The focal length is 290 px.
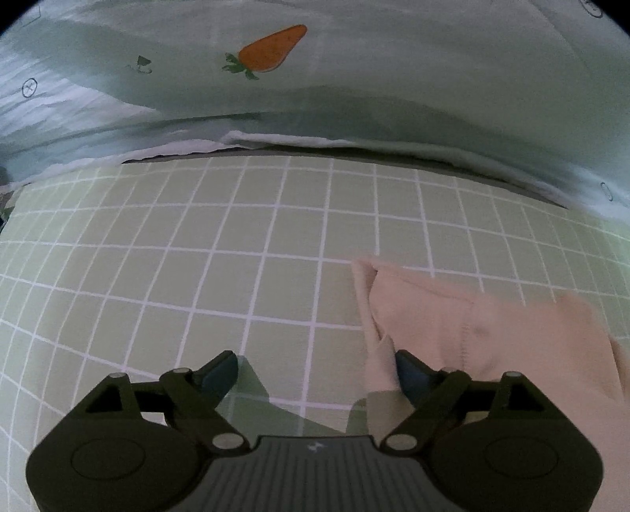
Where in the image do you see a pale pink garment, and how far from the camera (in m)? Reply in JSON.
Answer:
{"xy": [484, 327], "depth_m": 0.159}

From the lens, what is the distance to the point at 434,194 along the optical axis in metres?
0.227

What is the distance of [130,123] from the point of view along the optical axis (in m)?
0.235

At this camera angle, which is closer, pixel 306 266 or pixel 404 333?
pixel 404 333

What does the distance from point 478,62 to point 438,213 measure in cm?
13.0

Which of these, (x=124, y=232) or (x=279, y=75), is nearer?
(x=279, y=75)

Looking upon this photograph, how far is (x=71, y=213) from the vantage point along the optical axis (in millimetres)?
225

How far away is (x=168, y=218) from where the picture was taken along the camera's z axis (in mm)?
213

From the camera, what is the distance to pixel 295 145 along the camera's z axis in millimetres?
250

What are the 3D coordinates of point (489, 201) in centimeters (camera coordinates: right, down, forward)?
(16.0, -7.7, 22.7)

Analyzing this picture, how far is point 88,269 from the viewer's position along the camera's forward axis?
0.188 meters

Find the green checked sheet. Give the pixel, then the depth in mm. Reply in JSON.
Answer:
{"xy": [197, 244], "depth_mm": 199}

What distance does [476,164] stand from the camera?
0.238 m

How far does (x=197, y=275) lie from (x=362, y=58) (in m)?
0.191

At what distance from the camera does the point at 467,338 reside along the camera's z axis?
15.5 centimetres

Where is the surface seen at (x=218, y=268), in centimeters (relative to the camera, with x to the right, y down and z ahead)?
(-6.3, -1.1, 18.8)

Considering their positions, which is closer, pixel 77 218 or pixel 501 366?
pixel 501 366

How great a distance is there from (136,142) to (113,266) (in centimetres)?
16.4

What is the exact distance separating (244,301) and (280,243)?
48 mm
